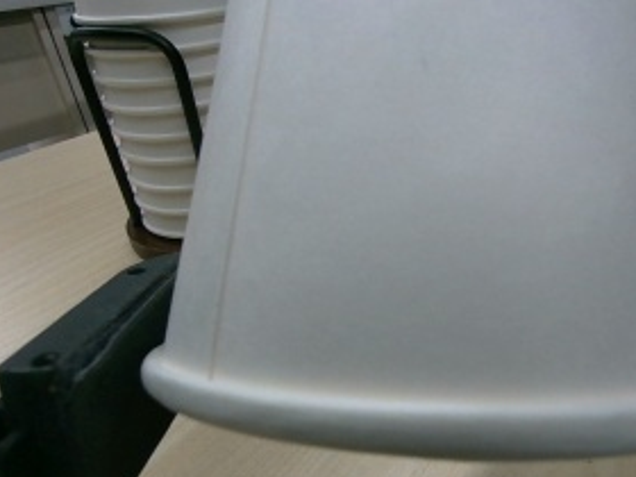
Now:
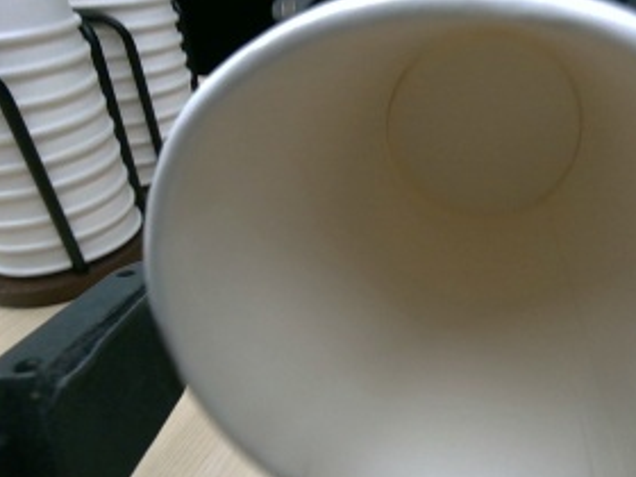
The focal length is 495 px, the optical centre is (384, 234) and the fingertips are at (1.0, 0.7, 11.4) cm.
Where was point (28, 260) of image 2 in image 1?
[179, 223]
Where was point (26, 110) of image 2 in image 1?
[195, 83]
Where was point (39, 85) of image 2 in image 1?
[208, 60]
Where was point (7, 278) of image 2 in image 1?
[160, 238]
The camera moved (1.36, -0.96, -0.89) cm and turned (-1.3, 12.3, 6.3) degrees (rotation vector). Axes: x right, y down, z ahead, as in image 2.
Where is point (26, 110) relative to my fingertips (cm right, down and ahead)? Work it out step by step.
Match in image 1: (195, 83)
Lens distortion: small
Without the rotation = (195, 83) rotated by (1.3, -12.3, -6.3) degrees = (39, 82)
Parallax in y = 82 - 110 = -28 px
Pixels from centre = 82 - 234 = -152 px
Depth = (focal length * move down - pixels from centre * move ahead) / parallax = (495 * (-0.96) - (-152) * (-0.89)) / (-28) = (-475.2 - 135.28) / (-28) = -610.48 / (-28) = 21.8 cm
Right of the camera ~ -16.0 cm
Down from the camera ~ -5.5 cm
Offset = (right, down, depth) - fingertips = (-16.0, -5.5, 21.8) - (1.0, 0.7, 11.4) = (-17.0, -6.2, 10.4) cm
Between the fingers? no
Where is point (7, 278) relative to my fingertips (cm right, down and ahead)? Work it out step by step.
Match in image 1: (160, 238)
Lens distortion: small
Without the rotation = (160, 238) rotated by (1.3, -12.3, -6.3) degrees = (18, 261)
Parallax in y = 261 - 278 = -17 px
Pixels from centre = 261 - 234 = 27 px
Depth = (focal length * move down - pixels from centre * move ahead) / parallax = (495 * (-0.96) - 27 * (-0.89)) / (-17) = (-475.2 - (-24.03)) / (-17) = -451.17 / (-17) = 26.5 cm
Right of the camera ~ -20.4 cm
Down from the camera ~ 2.4 cm
Offset = (right, down, depth) - fingertips = (-20.4, 2.4, 26.5) - (1.0, 0.7, 11.4) = (-21.4, 1.7, 15.1) cm
Between the fingers? no
